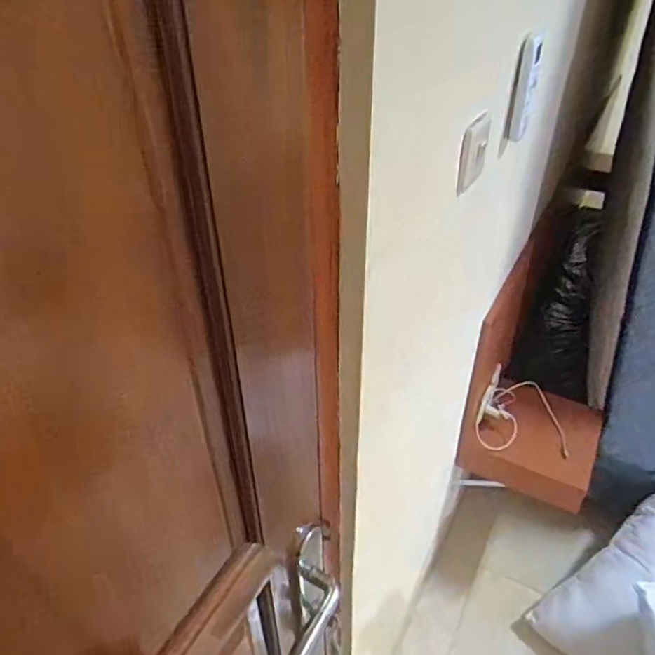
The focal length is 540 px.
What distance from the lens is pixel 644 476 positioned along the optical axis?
1.56m

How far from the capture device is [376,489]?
1518mm

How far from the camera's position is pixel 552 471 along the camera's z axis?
4.436 feet

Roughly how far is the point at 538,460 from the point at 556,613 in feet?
1.52

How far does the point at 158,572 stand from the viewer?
386 millimetres

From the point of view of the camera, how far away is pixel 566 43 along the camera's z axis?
1053mm

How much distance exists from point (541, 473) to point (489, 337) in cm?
36.3

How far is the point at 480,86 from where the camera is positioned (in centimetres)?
79.0

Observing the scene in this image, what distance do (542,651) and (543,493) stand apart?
502 mm

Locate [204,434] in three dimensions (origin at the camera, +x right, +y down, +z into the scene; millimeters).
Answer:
(-87, 75, 382)

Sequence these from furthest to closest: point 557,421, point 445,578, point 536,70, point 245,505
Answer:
point 445,578, point 557,421, point 536,70, point 245,505

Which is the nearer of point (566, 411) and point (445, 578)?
point (566, 411)

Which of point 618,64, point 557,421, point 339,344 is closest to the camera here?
point 339,344

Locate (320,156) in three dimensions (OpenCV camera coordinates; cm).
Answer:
(-0.5, -12.4, 39.3)

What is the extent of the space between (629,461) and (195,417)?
5.102 ft

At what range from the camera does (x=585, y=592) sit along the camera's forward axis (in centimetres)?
146.7

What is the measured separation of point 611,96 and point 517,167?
1725 millimetres

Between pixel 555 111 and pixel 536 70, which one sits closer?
pixel 536 70

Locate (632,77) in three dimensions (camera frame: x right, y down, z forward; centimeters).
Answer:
(126.7, -103.7, 225.1)

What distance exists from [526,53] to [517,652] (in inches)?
59.42

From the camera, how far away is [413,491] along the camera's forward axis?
60.06 inches

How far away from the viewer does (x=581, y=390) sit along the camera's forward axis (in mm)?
1979

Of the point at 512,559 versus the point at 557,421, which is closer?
the point at 557,421
